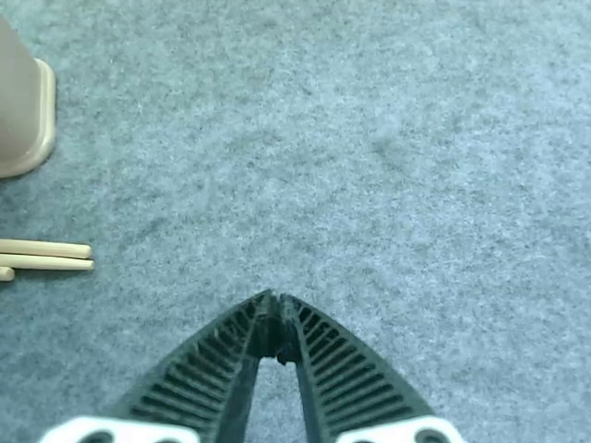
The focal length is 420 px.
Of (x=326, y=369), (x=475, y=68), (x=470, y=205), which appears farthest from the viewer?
(x=475, y=68)

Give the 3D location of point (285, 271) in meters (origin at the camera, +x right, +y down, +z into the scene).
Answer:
(-0.009, 0.021, 0.175)

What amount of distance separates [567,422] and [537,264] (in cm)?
6.2

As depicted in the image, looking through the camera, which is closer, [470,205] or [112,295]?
[112,295]

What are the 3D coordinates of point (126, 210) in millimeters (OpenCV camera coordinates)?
(-80, -5, 186)

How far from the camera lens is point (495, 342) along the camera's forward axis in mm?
165

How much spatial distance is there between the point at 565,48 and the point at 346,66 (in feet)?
0.42

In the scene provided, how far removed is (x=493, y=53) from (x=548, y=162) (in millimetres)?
75

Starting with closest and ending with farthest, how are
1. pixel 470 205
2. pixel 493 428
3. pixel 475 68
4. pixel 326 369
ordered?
1. pixel 326 369
2. pixel 493 428
3. pixel 470 205
4. pixel 475 68

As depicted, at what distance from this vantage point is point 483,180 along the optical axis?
7.75 inches

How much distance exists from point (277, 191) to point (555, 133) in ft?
0.47

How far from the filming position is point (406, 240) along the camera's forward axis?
183 mm

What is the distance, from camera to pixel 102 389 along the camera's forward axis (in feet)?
0.51

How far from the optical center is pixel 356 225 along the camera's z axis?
0.607ft

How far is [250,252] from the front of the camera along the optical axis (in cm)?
17.8

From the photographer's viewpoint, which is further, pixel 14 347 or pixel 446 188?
pixel 446 188

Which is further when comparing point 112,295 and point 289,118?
point 289,118

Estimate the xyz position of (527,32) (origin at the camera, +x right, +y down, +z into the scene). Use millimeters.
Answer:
(129, -110, 242)

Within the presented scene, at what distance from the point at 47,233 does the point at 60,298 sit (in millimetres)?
32

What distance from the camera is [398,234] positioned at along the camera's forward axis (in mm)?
184

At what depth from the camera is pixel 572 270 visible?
178 mm

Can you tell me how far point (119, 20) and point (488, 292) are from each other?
9.55 inches

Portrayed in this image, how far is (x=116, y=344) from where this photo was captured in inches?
6.35
